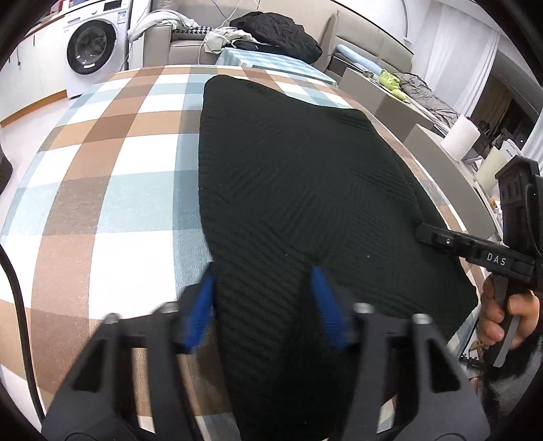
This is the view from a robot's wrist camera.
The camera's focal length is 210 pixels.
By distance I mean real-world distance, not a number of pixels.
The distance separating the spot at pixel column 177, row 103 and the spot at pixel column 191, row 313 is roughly 13.4 in.
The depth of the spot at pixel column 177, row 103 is 11.6 in.
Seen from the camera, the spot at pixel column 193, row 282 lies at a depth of 5.7 in.
